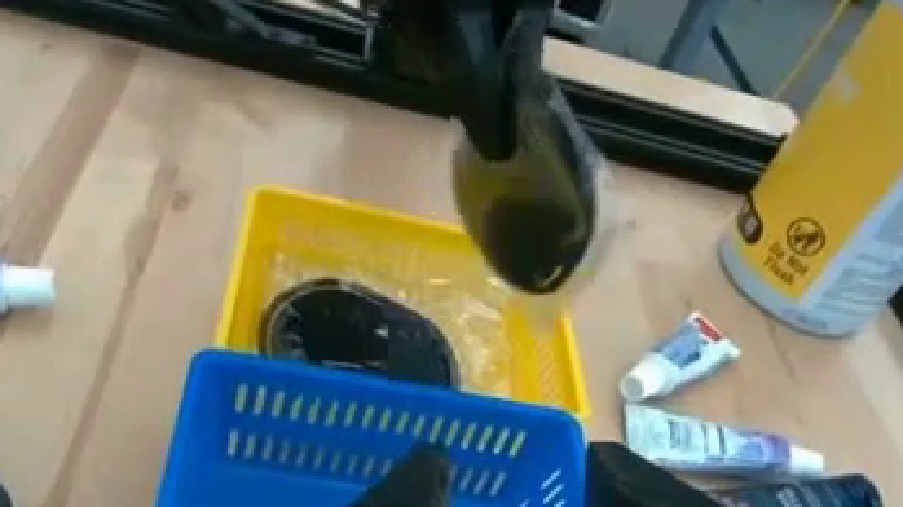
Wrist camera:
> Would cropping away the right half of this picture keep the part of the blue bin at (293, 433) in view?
yes
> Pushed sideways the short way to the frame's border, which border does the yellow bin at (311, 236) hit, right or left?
left
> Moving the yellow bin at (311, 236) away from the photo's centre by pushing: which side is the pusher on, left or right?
right
